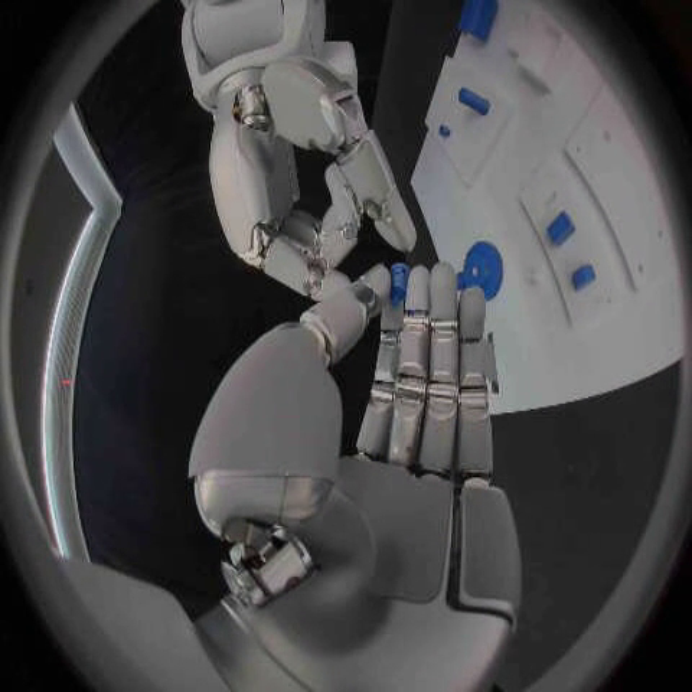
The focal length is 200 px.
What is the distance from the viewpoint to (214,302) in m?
0.632

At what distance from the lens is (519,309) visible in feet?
0.543

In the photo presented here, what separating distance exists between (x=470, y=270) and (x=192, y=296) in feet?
2.875

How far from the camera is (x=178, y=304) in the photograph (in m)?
0.609

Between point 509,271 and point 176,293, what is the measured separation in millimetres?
1000

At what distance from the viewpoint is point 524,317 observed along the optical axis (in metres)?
0.161

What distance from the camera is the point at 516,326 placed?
0.172m

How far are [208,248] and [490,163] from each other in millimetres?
945

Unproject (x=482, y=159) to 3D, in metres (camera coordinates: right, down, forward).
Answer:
(0.155, -0.176, 0.158)

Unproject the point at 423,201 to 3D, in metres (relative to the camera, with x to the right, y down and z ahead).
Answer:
(0.127, -0.202, 0.291)

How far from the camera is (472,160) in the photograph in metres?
0.172

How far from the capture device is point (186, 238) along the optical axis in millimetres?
683

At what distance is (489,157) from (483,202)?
0.045 m

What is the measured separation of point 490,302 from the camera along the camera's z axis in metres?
0.205

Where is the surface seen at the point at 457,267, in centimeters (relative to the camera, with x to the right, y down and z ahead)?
(15.5, -9.2, 24.8)

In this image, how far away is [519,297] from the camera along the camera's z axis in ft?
0.535
